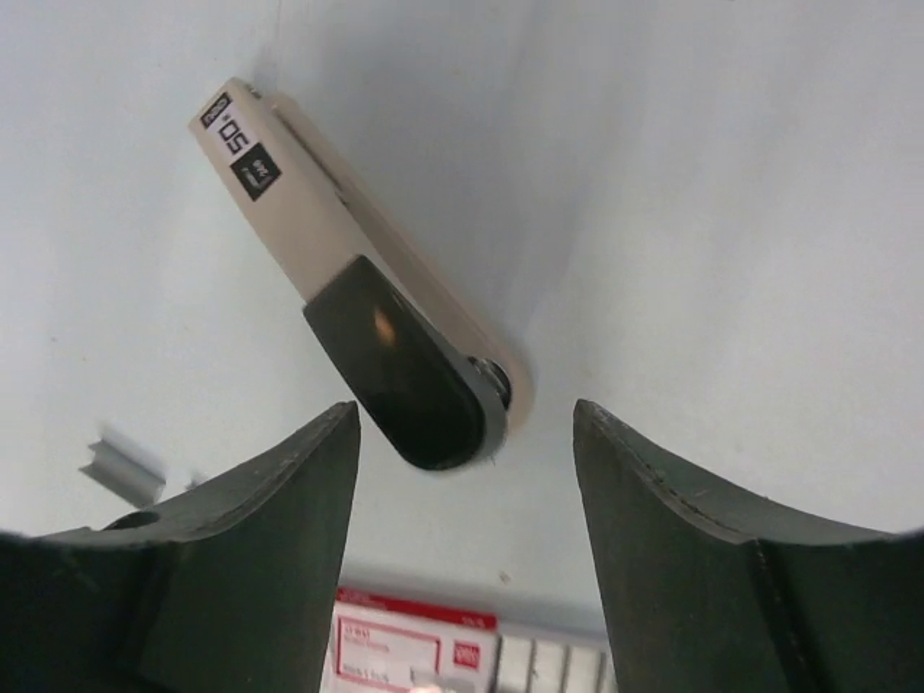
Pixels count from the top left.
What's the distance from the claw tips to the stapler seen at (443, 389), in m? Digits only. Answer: 0.008
